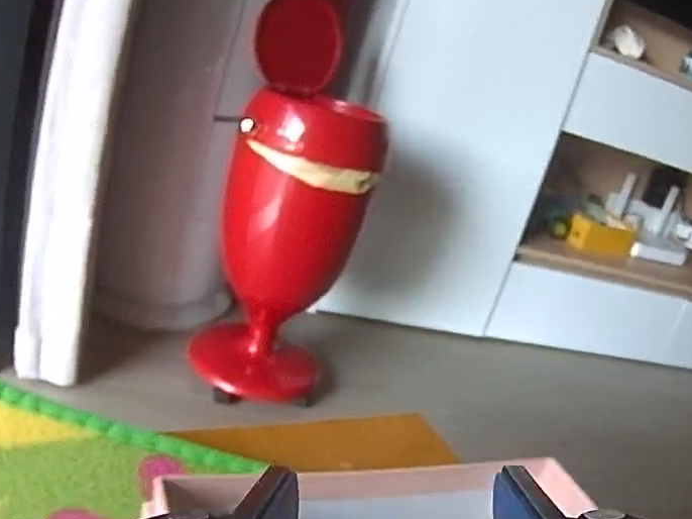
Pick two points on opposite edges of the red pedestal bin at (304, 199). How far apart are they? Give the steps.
Real size ≈ 72.6 cm
Opposite edges: (255, 400), (337, 11)
Apparent size = √((337 - 255)² + (400 - 11)²) = 398 px
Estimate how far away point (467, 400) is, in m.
1.63
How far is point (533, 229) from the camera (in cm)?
192.3
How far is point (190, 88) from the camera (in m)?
1.27
